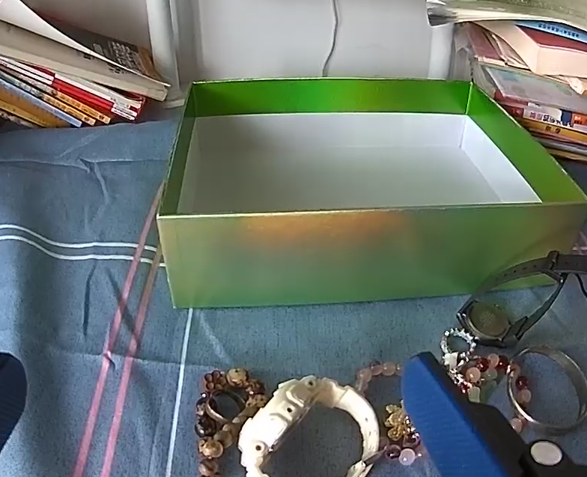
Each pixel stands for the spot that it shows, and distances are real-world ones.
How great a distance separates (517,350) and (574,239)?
87mm

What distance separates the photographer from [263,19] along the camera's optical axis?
0.561m

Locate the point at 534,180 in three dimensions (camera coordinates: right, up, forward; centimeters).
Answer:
(19.2, 4.3, 32.5)

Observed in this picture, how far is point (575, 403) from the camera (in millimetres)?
227

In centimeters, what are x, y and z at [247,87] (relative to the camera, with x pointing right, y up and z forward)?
(-3.9, 13.5, 39.6)

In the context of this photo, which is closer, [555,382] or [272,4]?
[555,382]

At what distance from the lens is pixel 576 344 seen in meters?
0.261

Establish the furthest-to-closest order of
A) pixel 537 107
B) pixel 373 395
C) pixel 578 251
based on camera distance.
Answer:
pixel 537 107 → pixel 578 251 → pixel 373 395

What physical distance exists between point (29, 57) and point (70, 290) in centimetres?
26.1

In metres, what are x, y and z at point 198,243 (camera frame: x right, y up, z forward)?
(-0.052, -0.003, 0.247)

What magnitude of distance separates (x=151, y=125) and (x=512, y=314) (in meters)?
0.381

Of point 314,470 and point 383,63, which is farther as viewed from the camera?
point 383,63

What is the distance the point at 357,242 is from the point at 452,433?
0.173 m

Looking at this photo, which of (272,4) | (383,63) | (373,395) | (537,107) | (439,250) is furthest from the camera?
(383,63)

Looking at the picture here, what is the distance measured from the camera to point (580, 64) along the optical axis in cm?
34.2

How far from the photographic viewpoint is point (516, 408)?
222 millimetres

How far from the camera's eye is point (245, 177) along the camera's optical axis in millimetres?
399

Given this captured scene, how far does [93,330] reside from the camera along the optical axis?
26.2cm

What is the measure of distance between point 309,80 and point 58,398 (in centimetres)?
32.5

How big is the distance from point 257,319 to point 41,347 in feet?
0.444

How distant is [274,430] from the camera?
0.592 ft

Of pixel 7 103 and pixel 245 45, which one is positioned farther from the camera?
pixel 245 45

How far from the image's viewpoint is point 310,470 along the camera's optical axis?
0.203 metres
